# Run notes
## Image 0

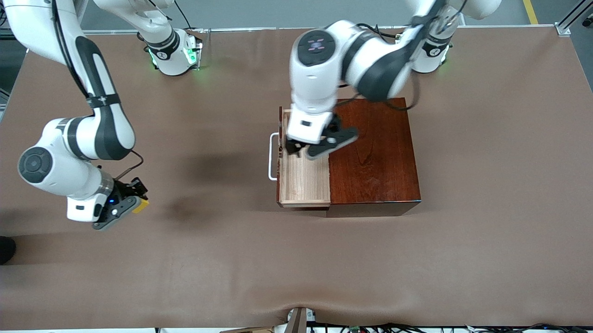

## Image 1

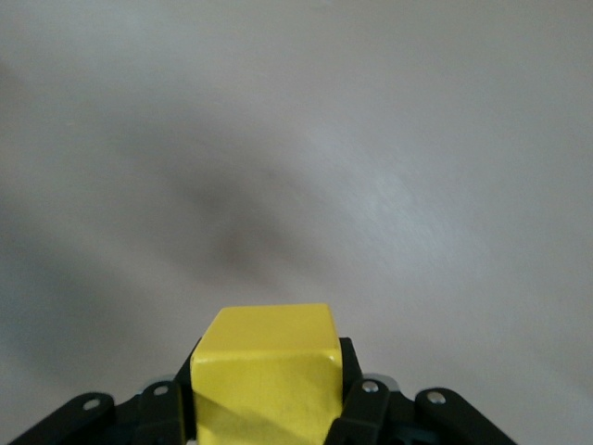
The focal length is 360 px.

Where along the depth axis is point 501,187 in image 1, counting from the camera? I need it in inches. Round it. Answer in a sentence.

Along the camera's viewing axis, point 501,187 in image 1 is 11 inches out.

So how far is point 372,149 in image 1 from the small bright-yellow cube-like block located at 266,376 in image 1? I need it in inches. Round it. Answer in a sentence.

The 3D distance between point 372,149 in image 1 and the small bright-yellow cube-like block located at 266,376 in image 1 comes to 8 inches.

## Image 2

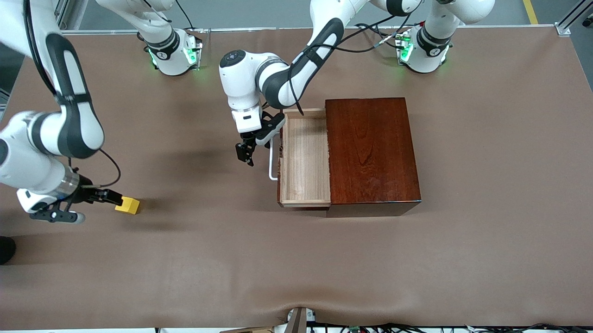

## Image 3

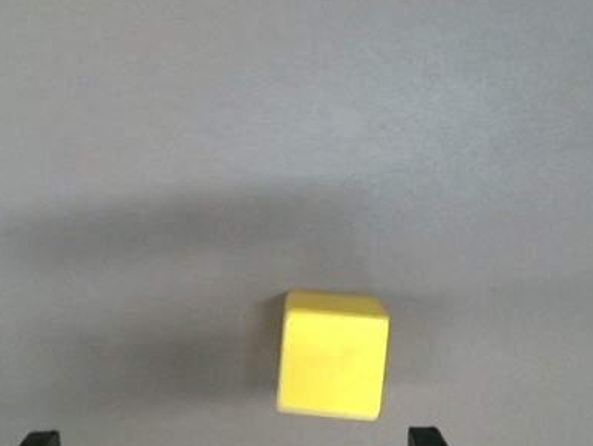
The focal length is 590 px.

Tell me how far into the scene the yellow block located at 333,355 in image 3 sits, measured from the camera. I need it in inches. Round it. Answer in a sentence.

The yellow block located at 333,355 in image 3 sits 11 inches from the camera.

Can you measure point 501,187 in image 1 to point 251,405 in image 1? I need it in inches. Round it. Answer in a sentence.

Taking depth into account, point 501,187 in image 1 and point 251,405 in image 1 are 10 inches apart.

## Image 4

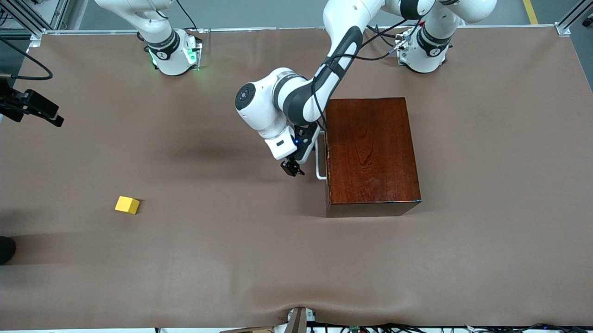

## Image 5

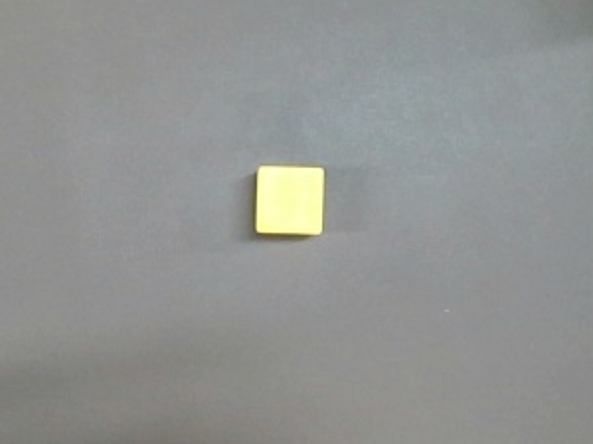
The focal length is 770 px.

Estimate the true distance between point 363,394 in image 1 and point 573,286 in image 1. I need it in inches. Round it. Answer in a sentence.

Going straight from point 363,394 in image 1 to point 573,286 in image 1 covers 11 inches.

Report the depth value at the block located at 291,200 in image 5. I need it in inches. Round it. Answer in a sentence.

The block located at 291,200 in image 5 appears at a camera distance of 23 inches.

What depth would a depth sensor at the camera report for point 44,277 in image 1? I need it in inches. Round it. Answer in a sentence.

By my estimate, point 44,277 in image 1 is 12 inches from the camera.

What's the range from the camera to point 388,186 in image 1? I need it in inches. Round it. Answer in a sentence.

Measured from the camera, point 388,186 in image 1 is 11 inches away.

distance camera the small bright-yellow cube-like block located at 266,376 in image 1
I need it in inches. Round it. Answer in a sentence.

The small bright-yellow cube-like block located at 266,376 in image 1 sits 5 inches from the camera.

